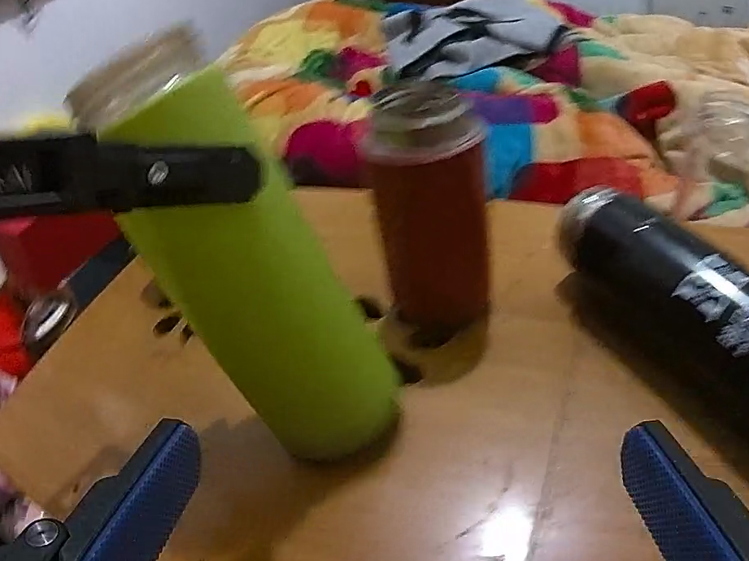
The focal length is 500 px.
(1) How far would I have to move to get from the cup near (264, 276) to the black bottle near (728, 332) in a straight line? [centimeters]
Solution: 19.3 centimeters
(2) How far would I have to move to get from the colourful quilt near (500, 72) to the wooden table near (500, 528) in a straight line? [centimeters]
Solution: 66.7 centimeters
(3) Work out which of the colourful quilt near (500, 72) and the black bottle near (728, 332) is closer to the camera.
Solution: the black bottle
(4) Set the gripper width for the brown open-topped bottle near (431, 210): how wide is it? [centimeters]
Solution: 5.4 centimeters
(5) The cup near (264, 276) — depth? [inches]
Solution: 6.7 inches
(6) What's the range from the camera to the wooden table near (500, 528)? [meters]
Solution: 0.193 meters
